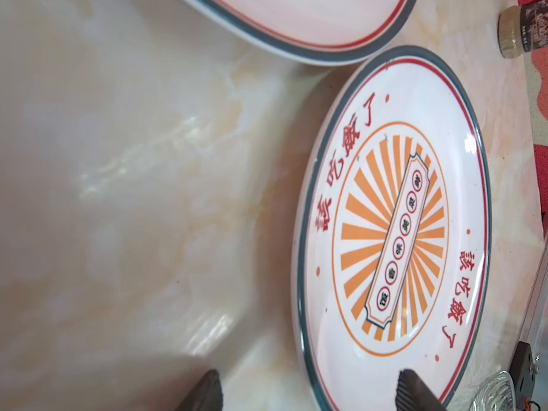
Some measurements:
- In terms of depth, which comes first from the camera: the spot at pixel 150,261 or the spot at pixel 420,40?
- the spot at pixel 150,261
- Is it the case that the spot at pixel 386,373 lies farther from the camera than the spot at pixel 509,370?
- no
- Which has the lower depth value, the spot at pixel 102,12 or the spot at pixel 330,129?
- the spot at pixel 102,12
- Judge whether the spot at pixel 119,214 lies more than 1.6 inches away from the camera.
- yes
